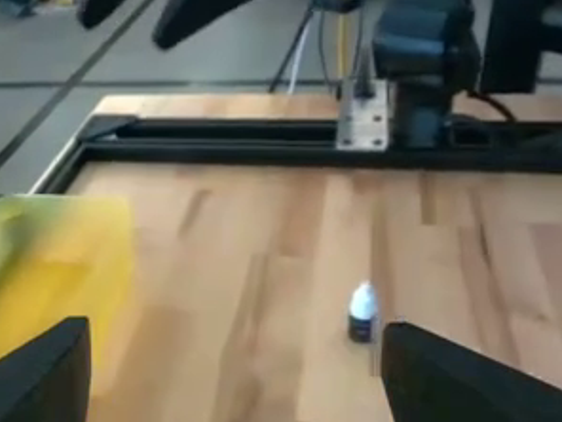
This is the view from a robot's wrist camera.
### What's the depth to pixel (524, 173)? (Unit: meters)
0.636 m

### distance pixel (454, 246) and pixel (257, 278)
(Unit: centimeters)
17.0 cm

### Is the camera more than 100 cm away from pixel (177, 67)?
Yes

